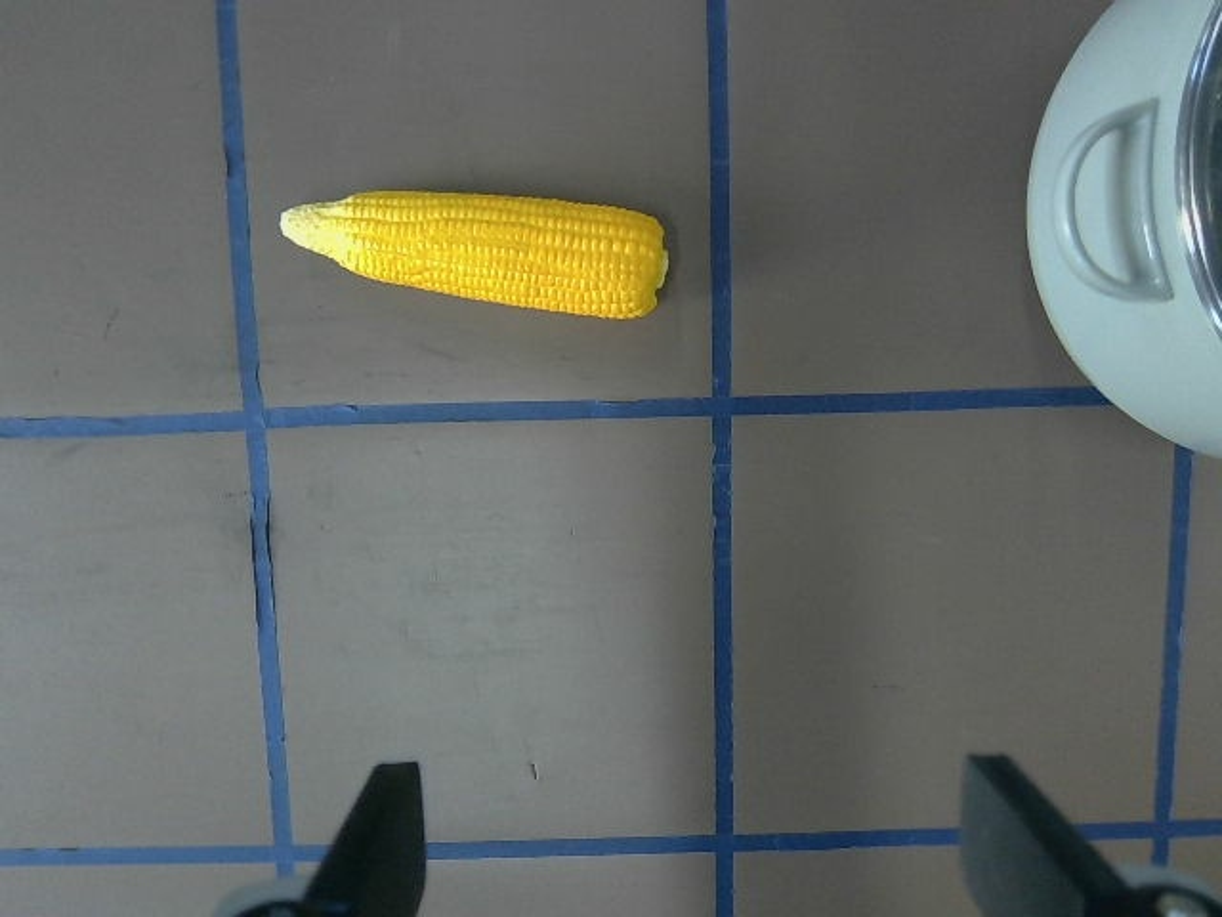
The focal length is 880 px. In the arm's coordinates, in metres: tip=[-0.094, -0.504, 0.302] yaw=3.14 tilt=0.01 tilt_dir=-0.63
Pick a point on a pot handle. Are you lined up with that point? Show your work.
Pot handle: at (1135, 119)
Spot straight below the gripper: (643, 513)
Error right in the picture ~ 0.180 m
Error up in the picture ~ 0.164 m
Picture right, in the arm's axes = (cos(yaw), sin(yaw)) = (cos(3.14), sin(3.14)) = (-1.000, 0.002)
Picture up, in the arm's axes = (-sin(yaw), cos(yaw)) = (-0.002, -1.000)
Move = error right * picture right + error up * picture up = 0.180 * (-1.000, 0.002) + 0.164 * (-0.002, -1.000) = (-0.180, -0.164) m
Goal = tip + move = (-0.094, -0.504) + (-0.180, -0.164) = (-0.274, -0.668) m
Length of the move = sqrt((-0.180)**2 + (-0.164)**2) = 0.244 m
Lined up (within 0.02 m)? 0.244 >= 0.02, so no
